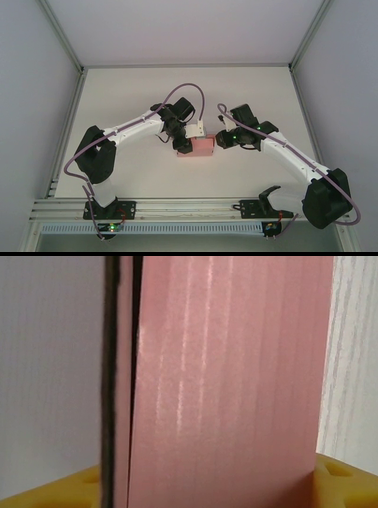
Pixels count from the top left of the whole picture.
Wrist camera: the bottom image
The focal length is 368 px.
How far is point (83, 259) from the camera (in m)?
0.173
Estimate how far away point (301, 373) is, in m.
0.071
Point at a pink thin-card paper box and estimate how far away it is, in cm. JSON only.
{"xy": [232, 331], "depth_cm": 6.7}
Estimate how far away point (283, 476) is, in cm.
7.1
